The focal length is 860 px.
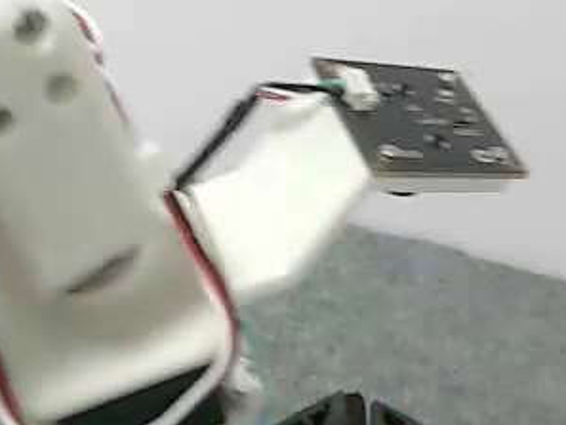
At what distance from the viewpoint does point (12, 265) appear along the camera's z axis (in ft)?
0.537

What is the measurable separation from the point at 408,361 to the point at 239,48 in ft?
0.737

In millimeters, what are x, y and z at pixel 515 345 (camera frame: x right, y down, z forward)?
(150, 86, 539)

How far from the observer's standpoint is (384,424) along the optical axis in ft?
0.412

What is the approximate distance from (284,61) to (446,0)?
110 millimetres

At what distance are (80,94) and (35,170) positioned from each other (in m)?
0.015

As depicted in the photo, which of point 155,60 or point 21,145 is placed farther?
point 155,60

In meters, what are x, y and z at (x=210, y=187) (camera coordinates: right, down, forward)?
(-0.017, -0.006, 0.206)

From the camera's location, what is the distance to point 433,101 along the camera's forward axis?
0.640 ft

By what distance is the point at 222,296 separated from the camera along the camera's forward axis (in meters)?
0.181

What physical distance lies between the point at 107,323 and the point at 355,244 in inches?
16.81

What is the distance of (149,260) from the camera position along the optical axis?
0.170 m

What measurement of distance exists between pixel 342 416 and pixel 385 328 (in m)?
0.406

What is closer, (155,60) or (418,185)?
(418,185)

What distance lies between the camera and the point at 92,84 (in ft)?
0.455

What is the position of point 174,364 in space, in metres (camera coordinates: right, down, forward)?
(-0.022, 0.031, 0.180)

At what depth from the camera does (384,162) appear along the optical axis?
175 millimetres

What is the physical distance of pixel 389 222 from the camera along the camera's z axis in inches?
24.27

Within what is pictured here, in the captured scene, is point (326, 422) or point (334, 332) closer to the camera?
point (326, 422)

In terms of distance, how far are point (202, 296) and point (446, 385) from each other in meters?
0.345

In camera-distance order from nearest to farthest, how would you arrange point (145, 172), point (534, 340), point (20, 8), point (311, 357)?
point (20, 8) → point (145, 172) → point (311, 357) → point (534, 340)

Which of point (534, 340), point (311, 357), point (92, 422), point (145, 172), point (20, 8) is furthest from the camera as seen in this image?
point (534, 340)

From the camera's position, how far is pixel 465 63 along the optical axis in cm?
54.3
